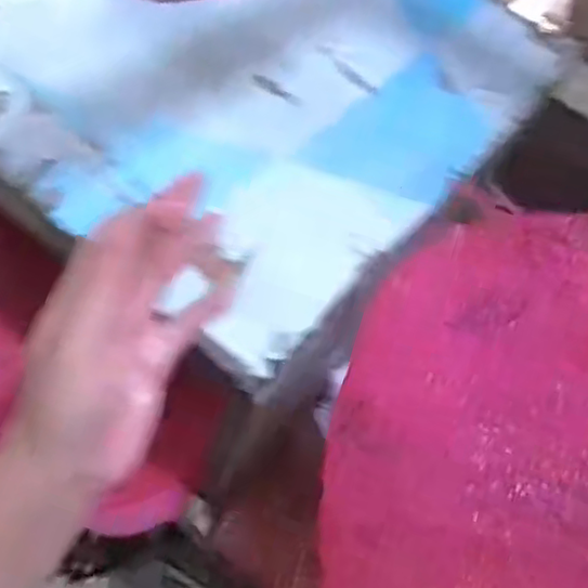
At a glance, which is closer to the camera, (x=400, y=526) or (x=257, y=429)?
(x=400, y=526)

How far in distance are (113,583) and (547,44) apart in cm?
112.6

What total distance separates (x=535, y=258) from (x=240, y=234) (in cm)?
24.6

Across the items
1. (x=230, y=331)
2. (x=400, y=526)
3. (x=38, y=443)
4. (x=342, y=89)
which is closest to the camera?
(x=38, y=443)

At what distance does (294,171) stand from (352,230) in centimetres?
6.9

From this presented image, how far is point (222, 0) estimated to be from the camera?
0.64 m

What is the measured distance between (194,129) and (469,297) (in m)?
0.27

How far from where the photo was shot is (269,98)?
0.60 meters

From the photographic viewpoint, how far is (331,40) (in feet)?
2.12

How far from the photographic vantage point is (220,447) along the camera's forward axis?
24.51 inches

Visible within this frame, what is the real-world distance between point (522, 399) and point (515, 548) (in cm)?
8.0

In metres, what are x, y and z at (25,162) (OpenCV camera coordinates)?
(-0.193, -0.094, 0.493)

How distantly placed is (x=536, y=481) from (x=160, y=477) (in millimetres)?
312

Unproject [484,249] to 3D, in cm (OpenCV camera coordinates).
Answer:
(11.2, -2.7, 42.0)

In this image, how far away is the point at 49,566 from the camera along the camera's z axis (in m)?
0.33

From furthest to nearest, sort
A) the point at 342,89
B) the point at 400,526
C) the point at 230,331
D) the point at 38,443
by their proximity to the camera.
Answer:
the point at 342,89 → the point at 230,331 → the point at 400,526 → the point at 38,443

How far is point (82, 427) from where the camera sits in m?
0.28

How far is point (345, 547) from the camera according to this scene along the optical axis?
1.379 ft

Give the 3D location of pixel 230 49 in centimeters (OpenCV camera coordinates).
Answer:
(-5.6, -21.5, 60.8)

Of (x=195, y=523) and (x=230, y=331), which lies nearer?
(x=230, y=331)

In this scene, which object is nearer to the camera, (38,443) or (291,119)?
(38,443)

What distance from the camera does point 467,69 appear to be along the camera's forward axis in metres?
0.66

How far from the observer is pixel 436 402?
424mm
